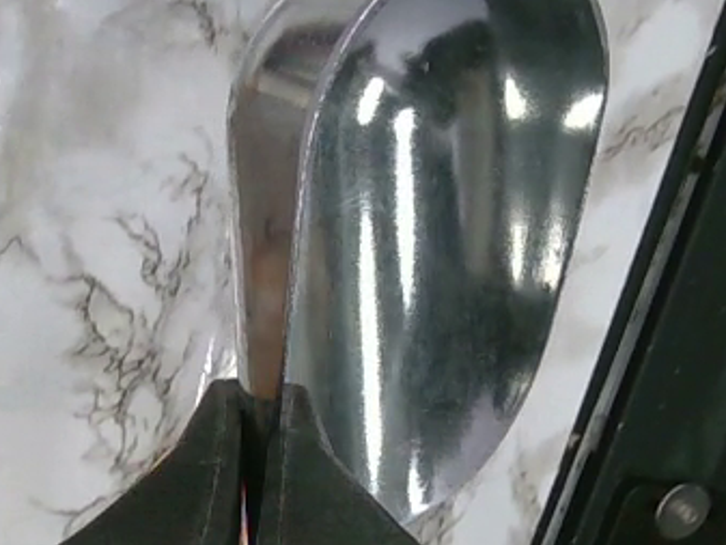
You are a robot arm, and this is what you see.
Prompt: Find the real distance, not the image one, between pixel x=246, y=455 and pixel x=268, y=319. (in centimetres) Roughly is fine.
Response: 2 cm or so.

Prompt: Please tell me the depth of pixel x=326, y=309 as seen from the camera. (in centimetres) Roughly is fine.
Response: I'd estimate 13 cm.

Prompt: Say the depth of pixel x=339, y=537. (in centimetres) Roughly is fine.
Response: Pixel x=339, y=537 sits about 8 cm away.

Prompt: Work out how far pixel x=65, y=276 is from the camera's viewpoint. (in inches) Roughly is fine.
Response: 12 in.

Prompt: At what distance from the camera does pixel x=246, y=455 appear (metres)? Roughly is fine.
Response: Pixel x=246, y=455 sits about 0.11 m away.

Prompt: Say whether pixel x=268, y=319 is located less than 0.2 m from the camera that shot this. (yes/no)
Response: yes

